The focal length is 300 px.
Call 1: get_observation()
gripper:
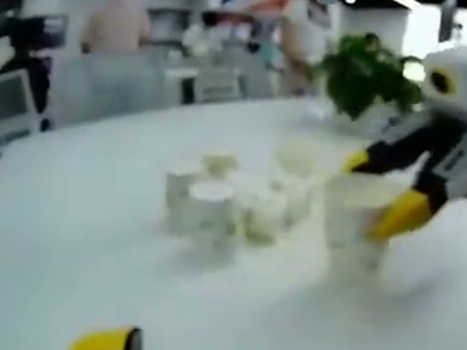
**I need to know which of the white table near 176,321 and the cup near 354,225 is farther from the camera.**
The white table

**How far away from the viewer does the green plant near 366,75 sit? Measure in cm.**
70.4 cm

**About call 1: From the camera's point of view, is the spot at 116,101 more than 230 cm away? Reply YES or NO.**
NO

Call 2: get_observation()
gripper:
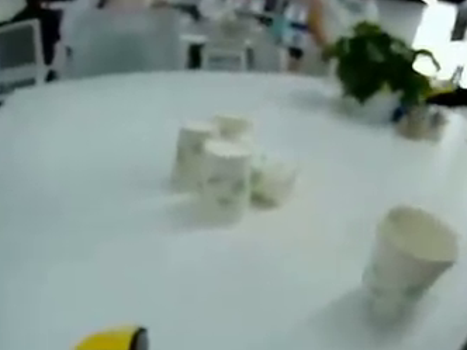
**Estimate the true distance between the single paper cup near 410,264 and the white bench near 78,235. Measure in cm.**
32.8 cm

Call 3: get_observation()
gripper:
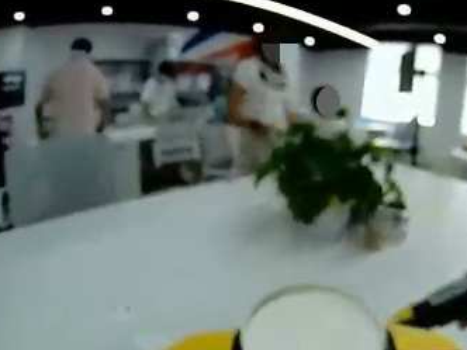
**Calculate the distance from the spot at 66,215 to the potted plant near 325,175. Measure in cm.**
88.8 cm

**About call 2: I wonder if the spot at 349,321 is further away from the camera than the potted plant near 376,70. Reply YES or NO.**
NO

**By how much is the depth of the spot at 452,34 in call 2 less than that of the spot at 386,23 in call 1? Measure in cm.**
313.4 cm

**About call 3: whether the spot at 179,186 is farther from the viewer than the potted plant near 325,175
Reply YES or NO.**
YES

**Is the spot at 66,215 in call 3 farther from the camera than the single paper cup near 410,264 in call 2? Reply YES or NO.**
YES

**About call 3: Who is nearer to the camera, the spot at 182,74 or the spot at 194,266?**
The spot at 194,266

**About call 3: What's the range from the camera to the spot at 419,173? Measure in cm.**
157.9 cm

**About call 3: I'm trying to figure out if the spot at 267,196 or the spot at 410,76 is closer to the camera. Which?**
The spot at 267,196

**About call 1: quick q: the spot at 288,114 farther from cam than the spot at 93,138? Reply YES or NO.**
YES

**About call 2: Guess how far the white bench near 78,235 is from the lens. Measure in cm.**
30.1 cm

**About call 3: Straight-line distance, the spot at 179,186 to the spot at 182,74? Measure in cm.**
279.2 cm

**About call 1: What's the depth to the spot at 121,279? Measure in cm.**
30.7 cm

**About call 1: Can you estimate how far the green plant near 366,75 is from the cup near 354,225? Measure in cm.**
63.0 cm

